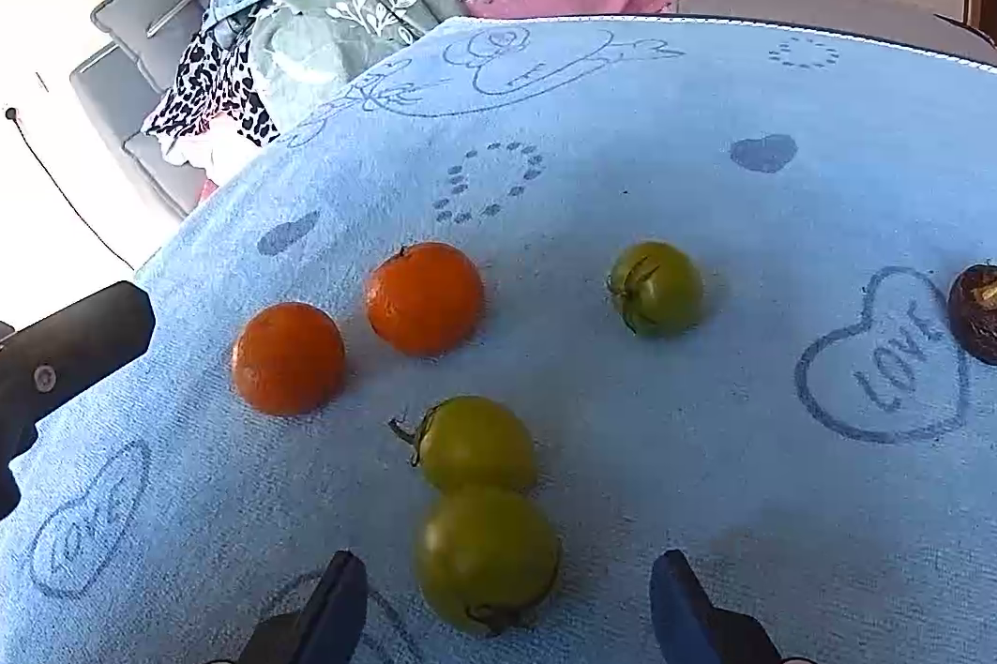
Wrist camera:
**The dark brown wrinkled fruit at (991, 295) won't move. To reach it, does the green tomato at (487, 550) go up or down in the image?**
up

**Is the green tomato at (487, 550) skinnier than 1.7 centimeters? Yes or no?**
no

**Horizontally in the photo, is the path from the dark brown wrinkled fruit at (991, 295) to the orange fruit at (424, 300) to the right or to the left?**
left

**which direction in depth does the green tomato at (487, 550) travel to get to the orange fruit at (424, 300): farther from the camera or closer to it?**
farther

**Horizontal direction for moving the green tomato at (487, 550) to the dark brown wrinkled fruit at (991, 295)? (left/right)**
right

